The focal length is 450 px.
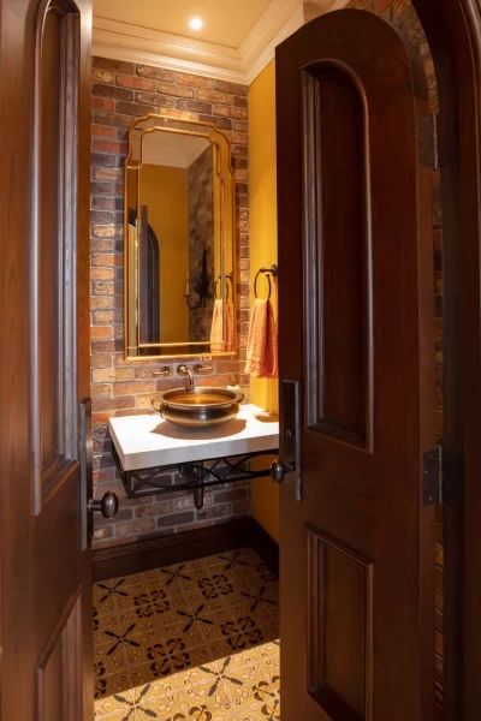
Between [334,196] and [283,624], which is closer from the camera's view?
[334,196]

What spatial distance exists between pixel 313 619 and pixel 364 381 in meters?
0.63

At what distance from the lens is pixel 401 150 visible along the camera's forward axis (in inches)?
33.8

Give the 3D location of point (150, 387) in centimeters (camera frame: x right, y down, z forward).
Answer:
(-47, 14, 239)

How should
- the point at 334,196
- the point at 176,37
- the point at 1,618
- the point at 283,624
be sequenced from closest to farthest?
the point at 1,618 → the point at 334,196 → the point at 283,624 → the point at 176,37

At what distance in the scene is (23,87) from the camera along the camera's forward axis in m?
0.55

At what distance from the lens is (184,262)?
2.43m

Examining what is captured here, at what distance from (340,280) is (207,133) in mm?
1798

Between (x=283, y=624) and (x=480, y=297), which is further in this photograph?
(x=283, y=624)

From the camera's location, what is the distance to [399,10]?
1329 mm

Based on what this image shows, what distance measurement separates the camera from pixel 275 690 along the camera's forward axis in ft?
5.33

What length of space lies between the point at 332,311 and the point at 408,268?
252 mm

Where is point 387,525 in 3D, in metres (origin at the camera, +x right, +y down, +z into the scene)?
(0.29, 0.33, 0.91)

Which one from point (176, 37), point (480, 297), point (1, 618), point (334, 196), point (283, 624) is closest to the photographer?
point (1, 618)

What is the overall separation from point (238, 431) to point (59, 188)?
145cm

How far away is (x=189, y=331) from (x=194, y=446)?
82cm

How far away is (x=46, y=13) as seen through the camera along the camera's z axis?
635mm

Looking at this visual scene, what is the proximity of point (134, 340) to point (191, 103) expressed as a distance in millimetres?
1303

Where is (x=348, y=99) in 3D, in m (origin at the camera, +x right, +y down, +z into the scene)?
(0.24, -0.58, 1.01)

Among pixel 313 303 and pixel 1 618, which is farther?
pixel 313 303

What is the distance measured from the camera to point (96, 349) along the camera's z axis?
227 centimetres

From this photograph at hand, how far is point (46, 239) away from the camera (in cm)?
68

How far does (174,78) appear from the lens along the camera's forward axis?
2.36 m
